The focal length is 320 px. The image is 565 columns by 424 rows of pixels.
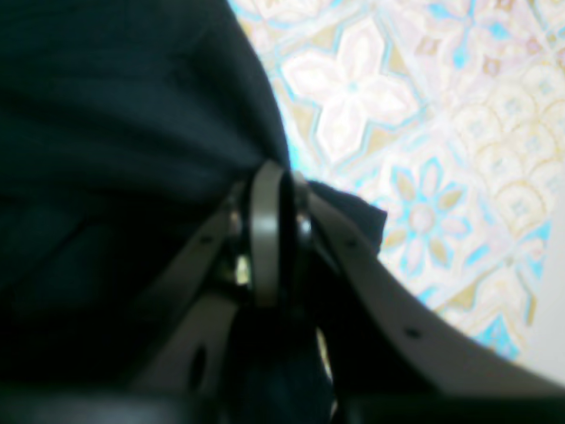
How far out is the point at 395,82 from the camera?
0.197 m

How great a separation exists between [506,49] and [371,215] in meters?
0.143

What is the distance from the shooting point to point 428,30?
202mm

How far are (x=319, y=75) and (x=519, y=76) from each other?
13.4cm

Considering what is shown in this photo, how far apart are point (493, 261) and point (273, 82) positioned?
172 mm

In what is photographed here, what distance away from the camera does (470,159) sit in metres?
0.202

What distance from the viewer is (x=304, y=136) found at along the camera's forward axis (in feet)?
0.613

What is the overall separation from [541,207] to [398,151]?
0.338 feet

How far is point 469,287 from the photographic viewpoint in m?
0.199

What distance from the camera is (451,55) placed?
0.204 m

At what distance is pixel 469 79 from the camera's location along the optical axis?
205 millimetres

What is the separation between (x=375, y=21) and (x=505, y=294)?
18.6cm

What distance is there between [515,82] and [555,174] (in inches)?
2.58

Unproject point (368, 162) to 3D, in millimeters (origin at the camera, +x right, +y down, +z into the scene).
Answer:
(50, -29, 191)

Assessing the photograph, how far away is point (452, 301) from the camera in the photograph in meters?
0.196

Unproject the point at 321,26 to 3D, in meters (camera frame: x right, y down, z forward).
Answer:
(0.023, -0.110, 0.192)

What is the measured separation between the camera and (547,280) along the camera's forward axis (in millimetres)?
208

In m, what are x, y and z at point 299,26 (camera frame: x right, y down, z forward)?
(0.010, -0.109, 0.190)
